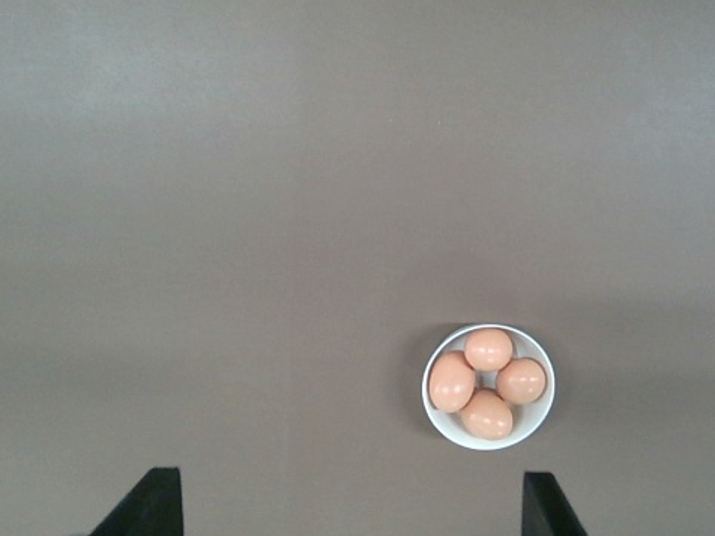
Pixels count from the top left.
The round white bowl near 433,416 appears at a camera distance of 524 millimeters.
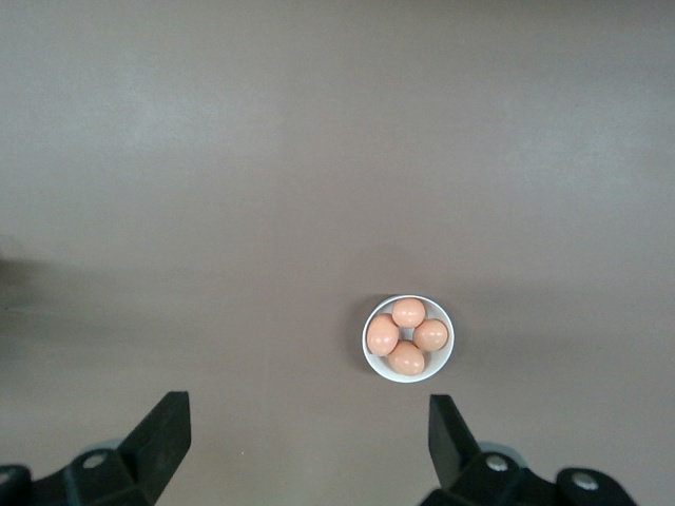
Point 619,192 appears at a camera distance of 541 millimeters.
